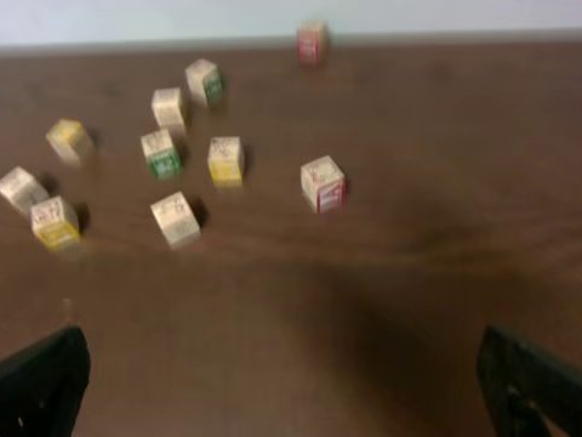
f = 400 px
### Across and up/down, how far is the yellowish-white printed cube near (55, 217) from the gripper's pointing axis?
To line the gripper up with the yellowish-white printed cube near (55, 217) in its own frame, it should move 0.203 m left and 0.078 m down.

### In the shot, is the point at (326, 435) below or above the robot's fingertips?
In the shot, the point at (326, 435) is below the robot's fingertips.

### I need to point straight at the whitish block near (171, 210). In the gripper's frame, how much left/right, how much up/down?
Aligning the claw with the whitish block near (171, 210) in the gripper's own frame takes 0.094 m left and 0.068 m down.

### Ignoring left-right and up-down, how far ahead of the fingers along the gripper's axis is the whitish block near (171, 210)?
Something like 0.245 m.

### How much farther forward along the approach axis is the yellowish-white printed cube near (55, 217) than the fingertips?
Looks like 0.250 m.

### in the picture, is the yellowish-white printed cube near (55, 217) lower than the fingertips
No.

